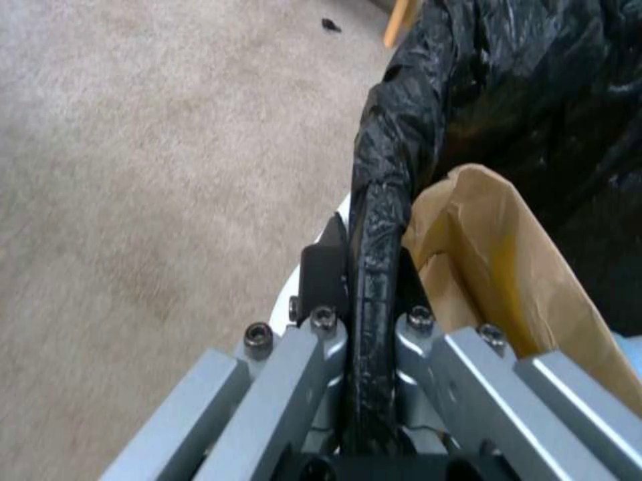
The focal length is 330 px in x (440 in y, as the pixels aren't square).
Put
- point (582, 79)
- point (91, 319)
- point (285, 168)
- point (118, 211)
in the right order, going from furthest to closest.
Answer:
point (285, 168) > point (118, 211) > point (91, 319) > point (582, 79)

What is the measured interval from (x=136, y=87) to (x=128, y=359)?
40.9 centimetres

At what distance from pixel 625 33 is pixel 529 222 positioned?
0.248ft

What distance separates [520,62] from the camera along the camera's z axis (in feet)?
0.449

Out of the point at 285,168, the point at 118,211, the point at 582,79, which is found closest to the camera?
the point at 582,79

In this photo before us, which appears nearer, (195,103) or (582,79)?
(582,79)

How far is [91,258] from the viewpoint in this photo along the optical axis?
45.6 cm

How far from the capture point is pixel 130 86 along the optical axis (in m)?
0.624

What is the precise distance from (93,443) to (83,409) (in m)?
0.033

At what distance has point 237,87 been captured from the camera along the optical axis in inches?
27.83

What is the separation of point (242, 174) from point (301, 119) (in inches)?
7.35

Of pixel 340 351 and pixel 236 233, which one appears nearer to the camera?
pixel 340 351

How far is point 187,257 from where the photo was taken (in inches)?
19.49

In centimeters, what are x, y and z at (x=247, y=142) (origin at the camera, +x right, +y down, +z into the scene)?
(-14.2, -13.8, 63.8)

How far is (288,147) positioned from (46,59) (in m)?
0.454

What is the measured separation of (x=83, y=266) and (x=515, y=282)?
50.8cm

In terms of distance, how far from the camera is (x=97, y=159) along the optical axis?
1.742ft

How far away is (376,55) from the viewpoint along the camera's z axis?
933 mm

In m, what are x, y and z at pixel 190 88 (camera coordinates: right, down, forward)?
(-0.264, -0.226, 0.665)

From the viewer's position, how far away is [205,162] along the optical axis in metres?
0.589

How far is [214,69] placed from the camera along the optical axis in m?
0.715

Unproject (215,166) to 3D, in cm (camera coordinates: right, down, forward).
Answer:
(-18.9, -9.6, 59.0)

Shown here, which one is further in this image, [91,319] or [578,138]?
[91,319]
